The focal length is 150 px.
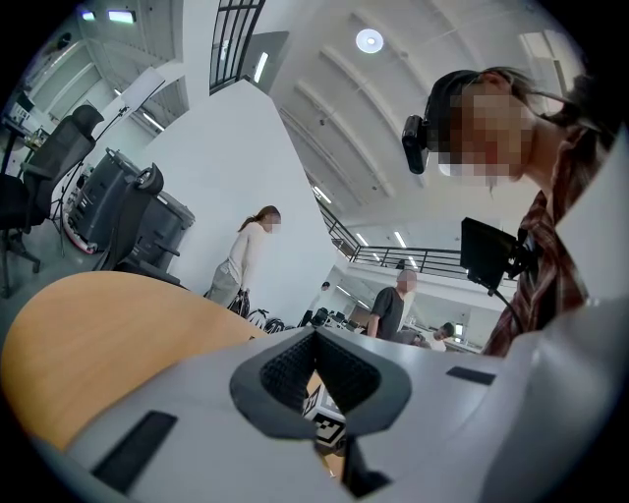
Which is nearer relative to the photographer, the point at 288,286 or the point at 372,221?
the point at 288,286

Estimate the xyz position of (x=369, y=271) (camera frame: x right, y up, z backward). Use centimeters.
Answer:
(187.5, -64.9, -486.4)

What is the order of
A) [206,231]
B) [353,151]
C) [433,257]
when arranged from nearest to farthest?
1. [206,231]
2. [433,257]
3. [353,151]

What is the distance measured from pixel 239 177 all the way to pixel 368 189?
19.455 feet

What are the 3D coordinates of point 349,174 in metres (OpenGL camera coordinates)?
(1.647, 3.653, -6.348)

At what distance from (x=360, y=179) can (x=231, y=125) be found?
568.0 centimetres

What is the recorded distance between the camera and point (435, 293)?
2.87 meters

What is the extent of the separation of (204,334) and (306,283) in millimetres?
2625

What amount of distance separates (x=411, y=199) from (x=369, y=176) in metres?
2.05

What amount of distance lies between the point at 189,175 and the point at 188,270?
150.2cm

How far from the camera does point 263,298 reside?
251.0 centimetres

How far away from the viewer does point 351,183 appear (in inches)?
258.42

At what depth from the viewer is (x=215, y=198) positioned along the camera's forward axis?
203.7cm

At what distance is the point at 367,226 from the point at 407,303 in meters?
4.54

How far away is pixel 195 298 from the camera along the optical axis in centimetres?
66.4

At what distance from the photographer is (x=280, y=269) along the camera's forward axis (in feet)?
8.79

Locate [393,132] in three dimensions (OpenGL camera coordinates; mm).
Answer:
(2663, 4045, -3805)

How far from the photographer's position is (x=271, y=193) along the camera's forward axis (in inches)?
98.89

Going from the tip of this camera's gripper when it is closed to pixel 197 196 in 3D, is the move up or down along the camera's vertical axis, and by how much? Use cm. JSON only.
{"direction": "up", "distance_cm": 92.1}

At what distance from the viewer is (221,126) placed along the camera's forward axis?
1913mm

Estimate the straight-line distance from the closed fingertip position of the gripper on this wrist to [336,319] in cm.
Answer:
882.7

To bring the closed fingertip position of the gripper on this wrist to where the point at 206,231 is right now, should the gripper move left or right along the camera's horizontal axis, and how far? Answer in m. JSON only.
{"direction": "left", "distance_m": 1.665}

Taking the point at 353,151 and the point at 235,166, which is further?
the point at 353,151

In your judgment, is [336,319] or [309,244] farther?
[336,319]

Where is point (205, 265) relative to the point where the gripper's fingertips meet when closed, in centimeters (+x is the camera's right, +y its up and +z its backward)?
(-169.1, -15.1, -190.6)

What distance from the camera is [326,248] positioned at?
10.882 ft

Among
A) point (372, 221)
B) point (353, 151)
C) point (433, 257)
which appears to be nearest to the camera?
point (433, 257)
